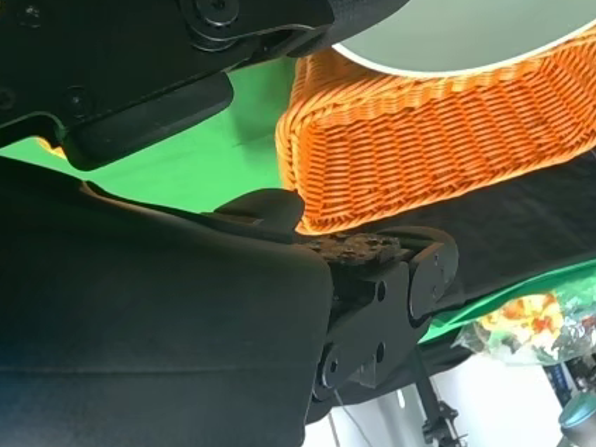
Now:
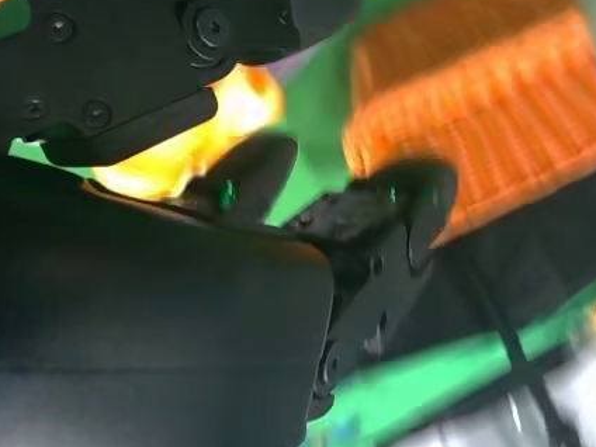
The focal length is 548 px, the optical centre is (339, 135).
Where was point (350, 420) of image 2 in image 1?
hidden
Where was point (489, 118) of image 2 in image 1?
[418, 127]
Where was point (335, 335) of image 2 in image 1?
on the gripper
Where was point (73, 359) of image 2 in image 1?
on the gripper
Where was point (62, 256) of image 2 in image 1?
on the gripper
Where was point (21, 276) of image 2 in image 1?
on the gripper
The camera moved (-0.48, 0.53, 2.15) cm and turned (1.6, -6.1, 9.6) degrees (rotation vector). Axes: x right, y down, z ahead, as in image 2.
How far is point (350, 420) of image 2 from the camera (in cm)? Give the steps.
Same point in image 1: hidden, so can't triangulate
Estimated depth: about 88.0 cm
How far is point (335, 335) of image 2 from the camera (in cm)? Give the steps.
Same point in image 1: it moves with the camera, so can't triangulate
Estimated depth: about 11.4 cm
